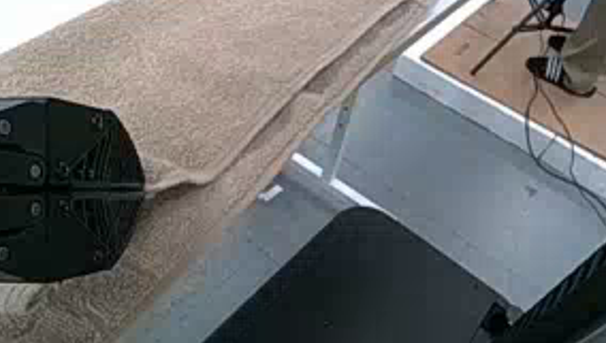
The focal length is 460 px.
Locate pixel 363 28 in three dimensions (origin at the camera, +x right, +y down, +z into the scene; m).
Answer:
(0.049, -0.116, 0.381)

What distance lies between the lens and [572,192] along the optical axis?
1.530 metres

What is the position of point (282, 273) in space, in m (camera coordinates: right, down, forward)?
(-0.033, 0.165, 0.739)

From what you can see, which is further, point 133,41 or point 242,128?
point 133,41

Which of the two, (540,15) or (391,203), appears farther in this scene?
(540,15)

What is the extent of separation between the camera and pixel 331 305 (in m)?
0.712

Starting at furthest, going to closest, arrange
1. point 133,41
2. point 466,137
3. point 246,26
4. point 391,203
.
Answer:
point 466,137 > point 391,203 > point 246,26 > point 133,41

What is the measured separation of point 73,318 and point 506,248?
1341 millimetres

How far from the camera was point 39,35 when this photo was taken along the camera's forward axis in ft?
0.974

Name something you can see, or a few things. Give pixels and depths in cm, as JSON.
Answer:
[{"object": "black panel", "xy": [316, 329], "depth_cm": 68.3}, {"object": "towel", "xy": [242, 54], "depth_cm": 32.9}]

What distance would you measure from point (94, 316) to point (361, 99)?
1.558m

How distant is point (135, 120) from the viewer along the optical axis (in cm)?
26.5

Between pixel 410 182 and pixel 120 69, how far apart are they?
1.236 metres

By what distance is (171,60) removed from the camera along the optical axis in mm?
309

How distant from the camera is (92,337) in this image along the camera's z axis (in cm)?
17.9

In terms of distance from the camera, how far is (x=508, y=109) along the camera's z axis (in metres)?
1.596

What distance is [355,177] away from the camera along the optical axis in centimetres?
141.6

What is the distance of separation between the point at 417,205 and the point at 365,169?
192mm
